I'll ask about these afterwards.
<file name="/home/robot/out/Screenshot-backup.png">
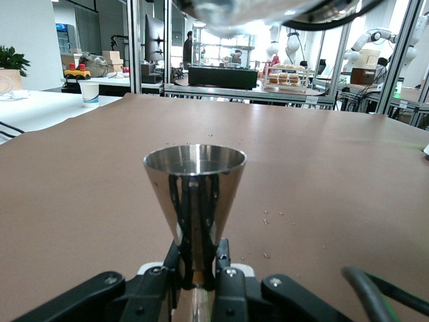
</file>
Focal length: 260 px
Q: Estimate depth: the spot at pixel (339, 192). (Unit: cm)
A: 42.8
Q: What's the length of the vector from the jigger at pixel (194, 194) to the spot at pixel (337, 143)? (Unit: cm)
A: 69.8
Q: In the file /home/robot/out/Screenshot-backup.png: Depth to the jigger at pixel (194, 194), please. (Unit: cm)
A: 10.2
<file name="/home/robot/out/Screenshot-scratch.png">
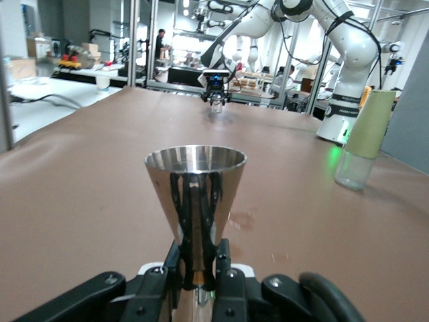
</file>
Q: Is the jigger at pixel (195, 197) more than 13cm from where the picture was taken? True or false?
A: false
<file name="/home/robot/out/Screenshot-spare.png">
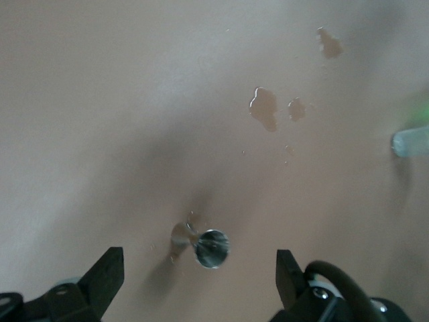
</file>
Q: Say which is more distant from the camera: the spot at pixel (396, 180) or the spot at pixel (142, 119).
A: spot at pixel (396, 180)
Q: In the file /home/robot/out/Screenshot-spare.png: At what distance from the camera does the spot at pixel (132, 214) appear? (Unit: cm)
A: 39.9
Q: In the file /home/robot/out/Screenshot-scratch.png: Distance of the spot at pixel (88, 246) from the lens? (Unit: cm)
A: 32.0
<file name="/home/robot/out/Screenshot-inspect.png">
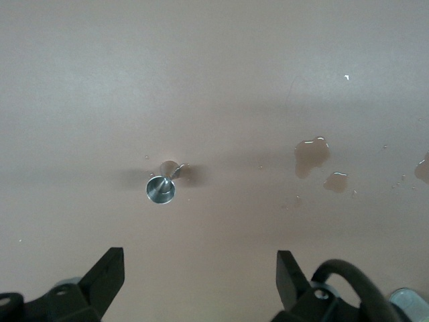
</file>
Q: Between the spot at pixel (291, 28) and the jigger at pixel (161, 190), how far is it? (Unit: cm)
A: 37.5
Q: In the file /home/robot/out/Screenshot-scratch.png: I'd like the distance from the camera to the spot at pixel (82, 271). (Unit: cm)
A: 28.3
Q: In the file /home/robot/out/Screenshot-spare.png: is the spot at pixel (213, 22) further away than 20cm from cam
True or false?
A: true
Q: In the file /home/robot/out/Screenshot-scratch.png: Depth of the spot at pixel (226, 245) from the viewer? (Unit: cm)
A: 15.4
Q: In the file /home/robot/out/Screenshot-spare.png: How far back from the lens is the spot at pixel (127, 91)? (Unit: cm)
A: 41.3
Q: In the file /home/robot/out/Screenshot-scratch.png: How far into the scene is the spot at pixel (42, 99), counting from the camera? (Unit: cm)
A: 96.5
